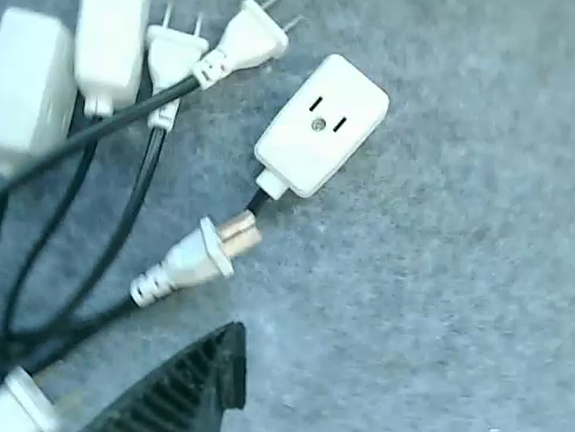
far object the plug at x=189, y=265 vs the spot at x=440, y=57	The spot at x=440, y=57
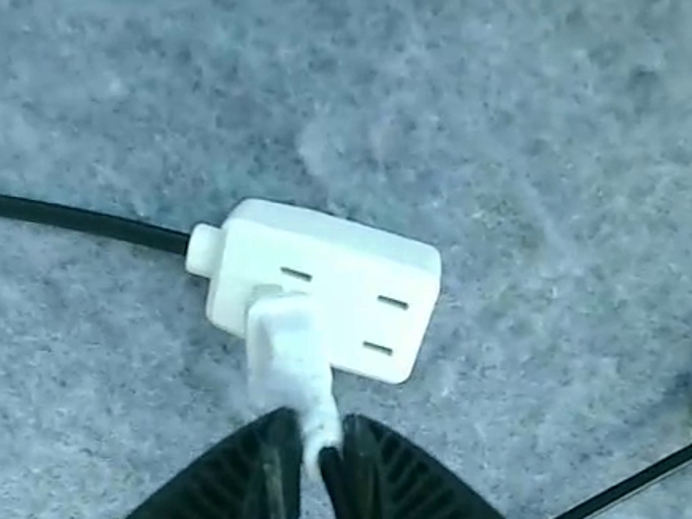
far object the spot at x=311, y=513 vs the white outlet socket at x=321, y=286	The spot at x=311, y=513
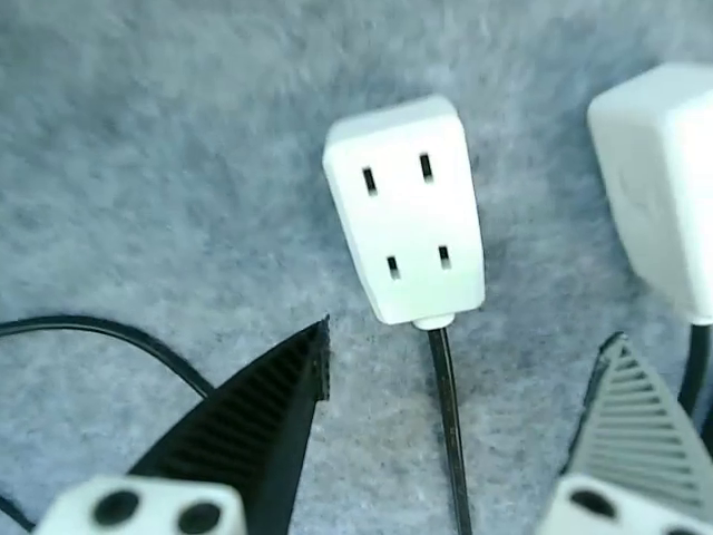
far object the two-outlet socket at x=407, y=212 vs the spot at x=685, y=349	The spot at x=685, y=349
